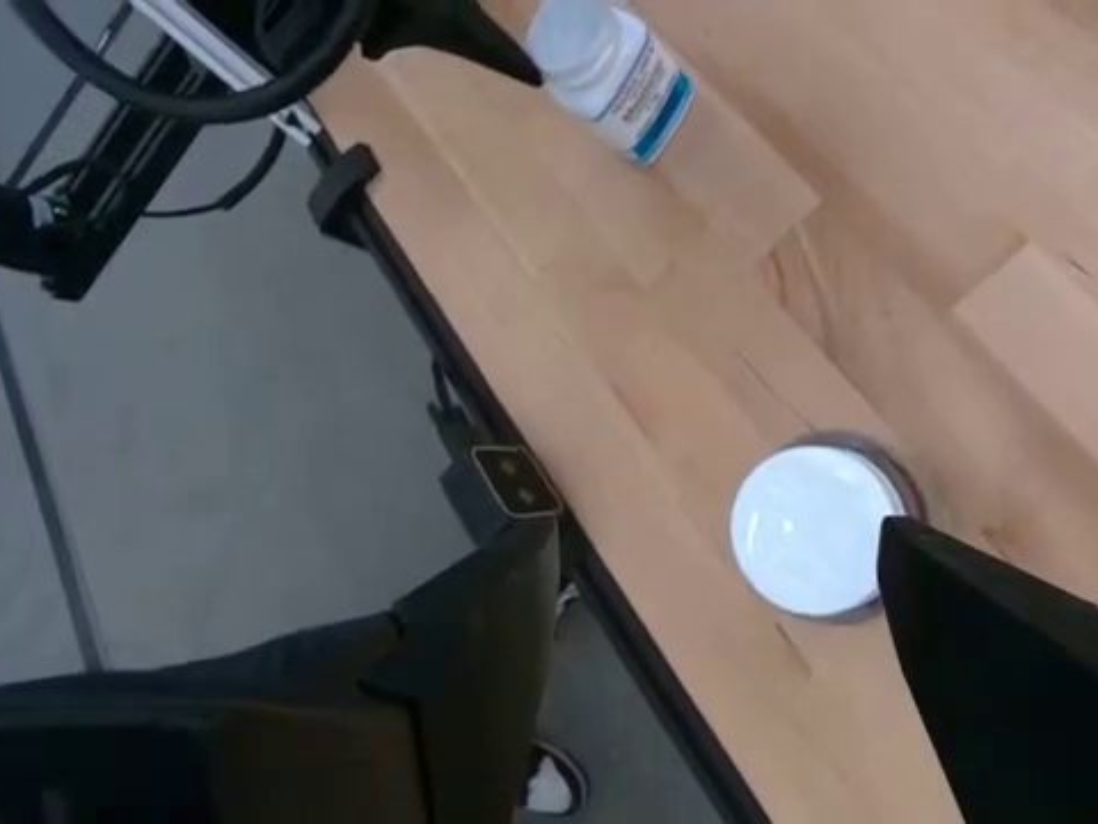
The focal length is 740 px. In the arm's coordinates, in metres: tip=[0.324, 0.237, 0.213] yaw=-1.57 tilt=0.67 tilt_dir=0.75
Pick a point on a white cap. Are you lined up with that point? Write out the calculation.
White cap: pixel (817, 495)
Where the gripper would land if it went straight down: (937, 516)
Gap right in the picture ≈ -0.017 m
Gap up in the picture ≈ 0.007 m
Picture right, in the arm's axes = (cos(yaw), sin(yaw)) = (cos(-1.57), sin(-1.57)) = (0.001, -1.000)
Picture up, in the arm's axes = (-sin(yaw), cos(yaw)) = (1.000, 0.001)
Move = gap right × picture right + gap up × picture up = -0.017 × (0.001, -1.000) + 0.007 × (1.000, 0.001) = (0.007, 0.017) m
Goal = tip + move = (0.324, 0.237) + (0.007, 0.017) = (0.331, 0.254) m
Distance to move = √(0.007² + 0.017²) = 0.018 m
Lined up (within 0.02 m)? 0.018 < 0.02, so yes
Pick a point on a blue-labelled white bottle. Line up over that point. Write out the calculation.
Blue-labelled white bottle: pixel (621, 83)
Where the gripper would land if it went straight down: (937, 516)
Gap right in the picture ≈ -0.121 m
Gap up in the picture ≈ 0.193 m
Picture right, in the arm's axes = (cos(yaw), sin(yaw)) = (cos(-1.57), sin(-1.57)) = (0.001, -1.000)
Picture up, in the arm's axes = (-sin(yaw), cos(yaw)) = (1.000, 0.001)
Move = gap right × picture right + gap up × picture up = -0.121 × (0.001, -1.000) + 0.193 × (1.000, 0.001) = (0.193, 0.121) m
Goal = tip + move = (0.324, 0.237) + (0.193, 0.121) = (0.517, 0.358) m
Distance to move = √(0.193² + 0.121²) = 0.228 m
Lined up already (within 0.02 m)? 0.228 ≥ 0.02, so no
